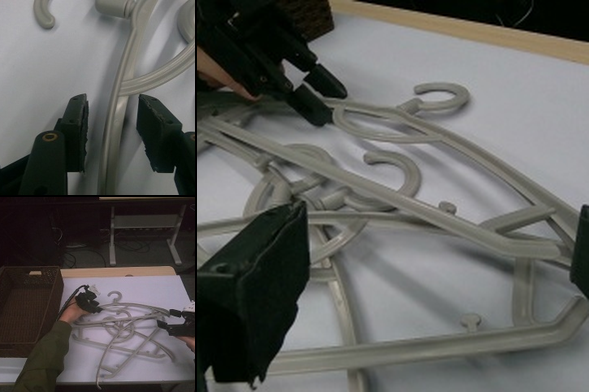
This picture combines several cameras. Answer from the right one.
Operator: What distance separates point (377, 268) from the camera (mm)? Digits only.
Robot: 226
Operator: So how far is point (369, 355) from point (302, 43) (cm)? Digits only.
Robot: 28.6
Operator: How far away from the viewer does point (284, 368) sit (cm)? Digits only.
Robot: 18.7
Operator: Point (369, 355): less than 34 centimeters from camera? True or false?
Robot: true
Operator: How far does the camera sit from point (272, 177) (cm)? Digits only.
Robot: 29.3
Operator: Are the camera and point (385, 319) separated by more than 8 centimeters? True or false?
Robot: true
